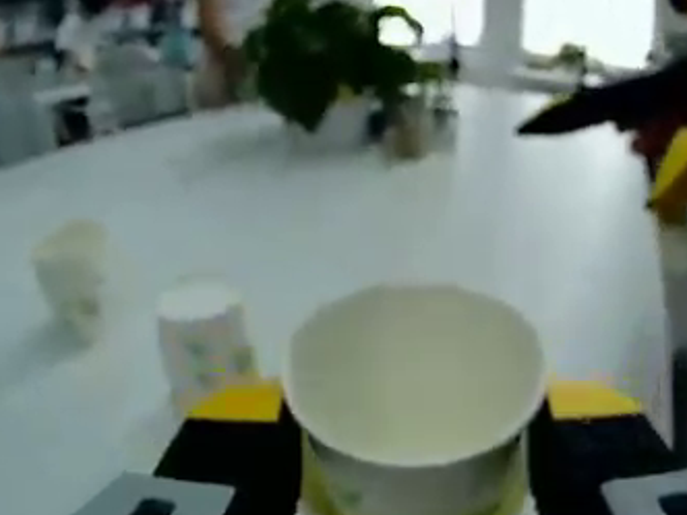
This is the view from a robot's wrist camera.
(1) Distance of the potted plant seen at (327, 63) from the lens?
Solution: 26.4 in.
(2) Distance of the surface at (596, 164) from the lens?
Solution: 29.4 in.
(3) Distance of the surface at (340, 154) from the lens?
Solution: 31.7 in.
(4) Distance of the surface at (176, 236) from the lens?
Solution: 19.9 in.
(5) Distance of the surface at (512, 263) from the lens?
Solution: 16.9 in.
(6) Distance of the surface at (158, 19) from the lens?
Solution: 174.6 in.
